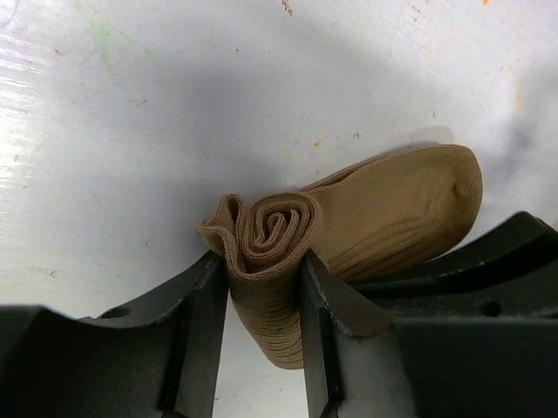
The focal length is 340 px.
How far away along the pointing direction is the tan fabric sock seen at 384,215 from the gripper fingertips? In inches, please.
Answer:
1.3 in
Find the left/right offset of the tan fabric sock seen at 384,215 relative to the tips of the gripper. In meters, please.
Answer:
right by 0.063 m
